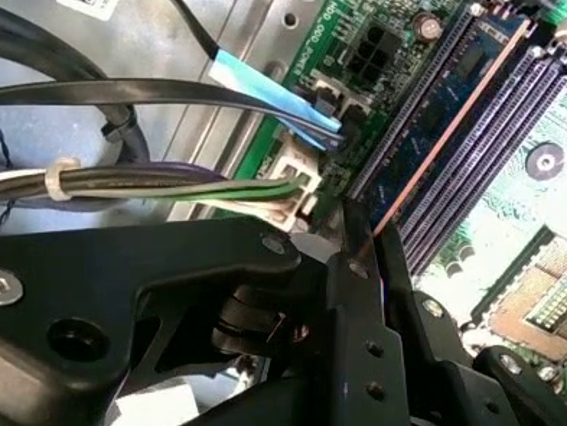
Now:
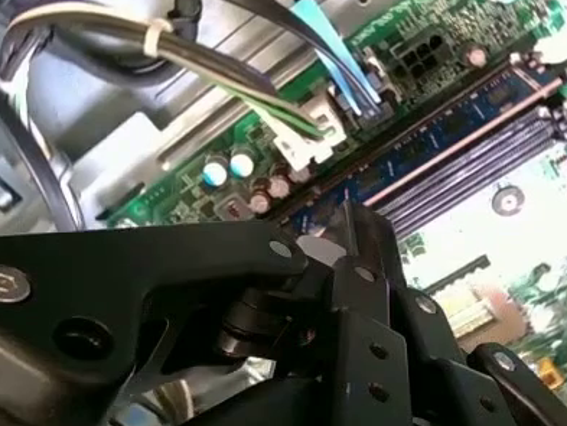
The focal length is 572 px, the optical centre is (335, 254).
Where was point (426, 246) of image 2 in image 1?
[472, 244]
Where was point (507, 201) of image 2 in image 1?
[543, 161]
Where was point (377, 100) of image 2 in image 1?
[336, 127]
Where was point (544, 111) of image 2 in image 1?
[539, 50]
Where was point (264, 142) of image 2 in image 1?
hidden
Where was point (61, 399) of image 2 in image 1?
on the gripper
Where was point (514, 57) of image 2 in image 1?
[475, 7]
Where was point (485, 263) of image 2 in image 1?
[548, 236]
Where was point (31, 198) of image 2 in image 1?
hidden
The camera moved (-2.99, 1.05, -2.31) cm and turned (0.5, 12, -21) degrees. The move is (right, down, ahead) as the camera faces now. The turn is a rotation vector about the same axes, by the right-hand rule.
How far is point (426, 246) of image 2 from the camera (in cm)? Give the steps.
Same point in image 1: (472, 244)
Lens distortion: small
Corrected for the turn = (472, 244) rotated by (-0.5, -12, 21) degrees = (346, 276)
Disparity in x = 346 - 426 = -80 px
Pixels from centre = 346 - 335 = 11 px
Depth = (focal length × move right - pixels from centre × move ahead) / disparity = (572 × (-2.99) - 11 × (-2.31)) / (-80) = (-1710.28 - (-25.41)) / (-80) = -1684.87 / (-80) = 21.1 cm
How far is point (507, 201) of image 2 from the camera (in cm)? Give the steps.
Same point in image 1: (543, 161)
Lens distortion: small
Corrected for the turn = (543, 161) rotated by (-0.5, -12, 21) degrees = (435, 226)
Disparity in x = 435 - 507 = -72 px
Pixels from centre = 435 - 335 = 100 px
Depth = (focal length × move right - pixels from centre × move ahead) / disparity = (572 × (-2.99) - 100 × (-2.31)) / (-72) = (-1710.28 - (-231)) / (-72) = -1479.28 / (-72) = 20.5 cm
